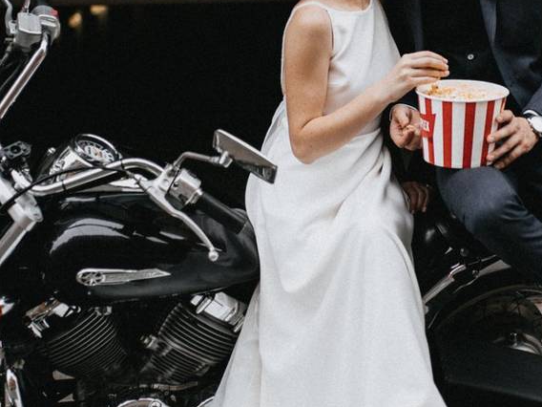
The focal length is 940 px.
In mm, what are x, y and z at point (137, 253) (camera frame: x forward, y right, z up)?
(2641, -368, -139)

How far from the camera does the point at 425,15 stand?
10.1 ft

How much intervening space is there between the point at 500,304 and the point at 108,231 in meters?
1.42

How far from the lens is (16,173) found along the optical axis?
2658mm

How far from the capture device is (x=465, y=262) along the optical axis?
9.61 feet

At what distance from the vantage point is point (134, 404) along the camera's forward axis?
2.83 m

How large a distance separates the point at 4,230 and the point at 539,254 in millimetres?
1506

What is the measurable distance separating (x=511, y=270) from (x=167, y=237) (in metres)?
1.15

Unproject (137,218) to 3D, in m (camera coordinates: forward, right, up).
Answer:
(2.68, -0.37, -0.04)

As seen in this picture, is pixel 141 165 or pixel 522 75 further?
pixel 522 75

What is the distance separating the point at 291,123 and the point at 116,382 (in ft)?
3.09

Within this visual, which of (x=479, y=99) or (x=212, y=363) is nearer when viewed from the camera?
(x=479, y=99)

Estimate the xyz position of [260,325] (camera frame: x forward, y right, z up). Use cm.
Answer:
(279, -3, -36)

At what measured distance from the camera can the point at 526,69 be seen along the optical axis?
9.67 feet

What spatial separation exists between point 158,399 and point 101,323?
30 centimetres

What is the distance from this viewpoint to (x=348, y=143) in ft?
9.33

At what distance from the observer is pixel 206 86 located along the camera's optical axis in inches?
333

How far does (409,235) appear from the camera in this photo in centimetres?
282

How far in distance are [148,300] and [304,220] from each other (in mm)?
502

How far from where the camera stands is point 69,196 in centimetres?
274
